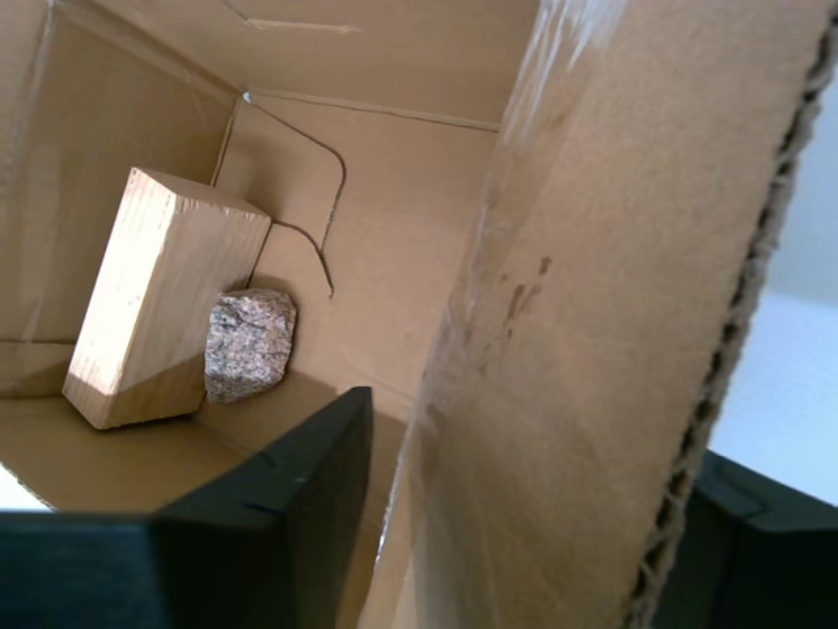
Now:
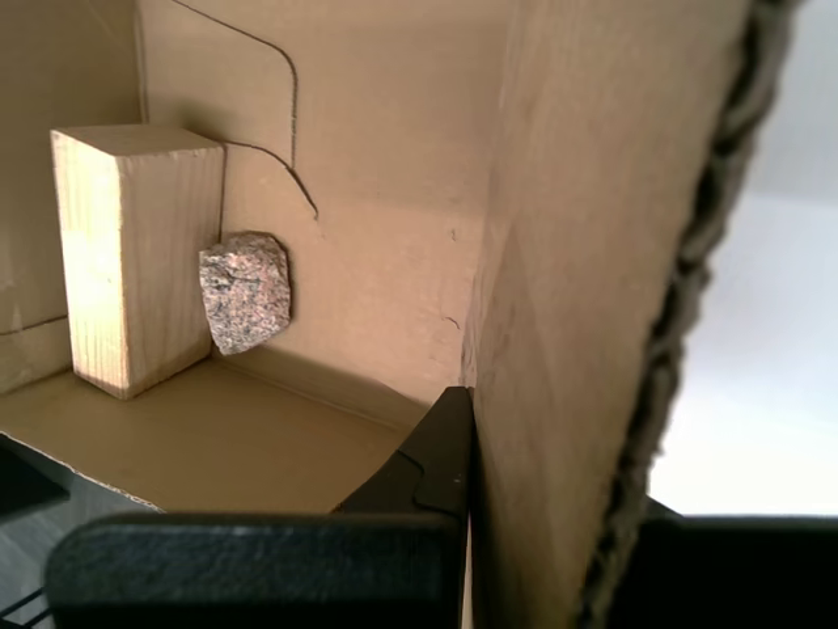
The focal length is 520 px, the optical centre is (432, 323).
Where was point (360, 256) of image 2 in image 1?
[364, 330]
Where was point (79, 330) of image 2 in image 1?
[83, 350]
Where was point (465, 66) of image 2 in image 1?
[485, 178]
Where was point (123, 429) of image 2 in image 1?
[85, 456]
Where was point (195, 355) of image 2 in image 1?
[183, 408]
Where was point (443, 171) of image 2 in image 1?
[453, 259]
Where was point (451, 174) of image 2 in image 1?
[459, 263]
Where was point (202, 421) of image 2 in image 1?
[165, 469]
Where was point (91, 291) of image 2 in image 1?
[110, 312]
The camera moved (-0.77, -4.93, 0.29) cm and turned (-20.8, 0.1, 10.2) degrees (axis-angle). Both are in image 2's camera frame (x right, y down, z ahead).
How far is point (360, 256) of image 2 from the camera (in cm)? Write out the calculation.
Match in image 1: (364, 330)
Lens distortion: small
Corrected for the turn = (364, 330) rotated by (20.8, -0.1, -10.2) degrees = (344, 148)
Parallax in y = 148 - 256 = -108 px
Pixels from centre = 148 - 323 = -175 px
Depth = (focal length * move down - pixels from centre * move ahead) / parallax = (520 * (-4.93) - (-175) * 0.29) / (-108) = (-2563.6 - (-50.75)) / (-108) = -2512.85 / (-108) = 23.3 cm
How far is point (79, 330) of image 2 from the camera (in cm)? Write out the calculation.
Match in image 1: (83, 350)
Lens distortion: small
Corrected for the turn = (83, 350) rotated by (20.8, -0.1, -10.2) degrees = (66, 222)
Parallax in y = 222 - 330 = -108 px
Pixels from centre = 222 - 323 = -101 px
Depth = (focal length * move down - pixels from centre * move ahead) / parallax = (520 * (-4.93) - (-101) * 0.29) / (-108) = (-2563.6 - (-29.29)) / (-108) = -2534.31 / (-108) = 23.5 cm
